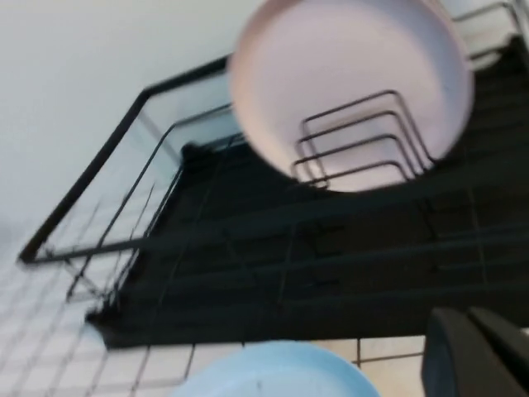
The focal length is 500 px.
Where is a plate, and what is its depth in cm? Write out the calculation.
Position in the image: (309, 57)
Edge pixels: (232, 95), (472, 95)
Span in pixels = 472 − 232 = 240 px
Physical span ≈ 20.6 cm
Depth = focal length × physical span ÷ span in pixels = 500 × 20.6 ÷ 240 = 42.9 cm
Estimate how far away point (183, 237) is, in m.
0.357
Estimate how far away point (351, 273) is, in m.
0.411
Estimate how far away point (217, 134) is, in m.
0.665
